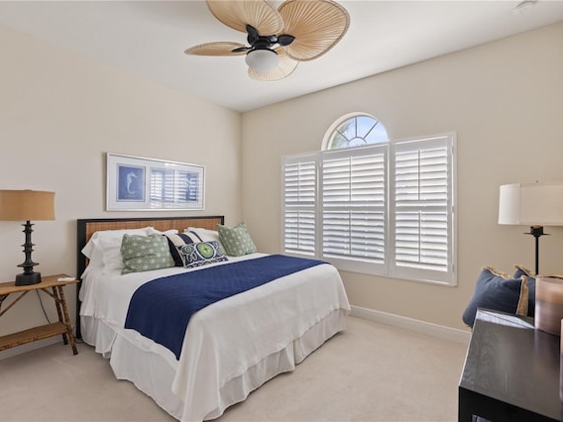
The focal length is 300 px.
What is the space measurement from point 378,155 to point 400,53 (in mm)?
1013

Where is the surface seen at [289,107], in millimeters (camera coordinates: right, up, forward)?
(114, 1456, 4171)

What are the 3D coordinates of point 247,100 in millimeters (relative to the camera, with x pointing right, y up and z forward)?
(-487, 1563, 4185)

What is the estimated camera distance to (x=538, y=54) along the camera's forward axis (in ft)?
8.29

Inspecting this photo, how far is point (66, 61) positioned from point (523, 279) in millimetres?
4020

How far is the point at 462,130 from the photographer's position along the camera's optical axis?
9.45 feet

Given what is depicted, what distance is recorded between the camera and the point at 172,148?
376 cm

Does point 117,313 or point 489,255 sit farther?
point 489,255

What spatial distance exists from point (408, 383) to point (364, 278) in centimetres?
139

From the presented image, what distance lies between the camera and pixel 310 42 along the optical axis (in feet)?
6.93

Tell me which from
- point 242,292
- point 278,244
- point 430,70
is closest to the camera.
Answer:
point 242,292

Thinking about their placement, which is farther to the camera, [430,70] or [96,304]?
[430,70]

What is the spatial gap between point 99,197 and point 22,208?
0.85 m

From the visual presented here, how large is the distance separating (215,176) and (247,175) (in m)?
0.55

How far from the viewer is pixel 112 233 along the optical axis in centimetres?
299

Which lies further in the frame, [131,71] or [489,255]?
[131,71]

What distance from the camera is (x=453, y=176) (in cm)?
292

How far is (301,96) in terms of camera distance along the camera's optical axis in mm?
4041

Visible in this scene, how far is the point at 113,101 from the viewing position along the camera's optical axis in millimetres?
3177

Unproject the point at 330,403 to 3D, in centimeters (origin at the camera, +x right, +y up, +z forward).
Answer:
(32, -128, 198)

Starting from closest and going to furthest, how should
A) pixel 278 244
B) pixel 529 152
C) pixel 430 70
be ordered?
pixel 529 152 → pixel 430 70 → pixel 278 244

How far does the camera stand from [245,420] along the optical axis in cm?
182

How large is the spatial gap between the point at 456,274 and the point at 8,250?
13.3 feet
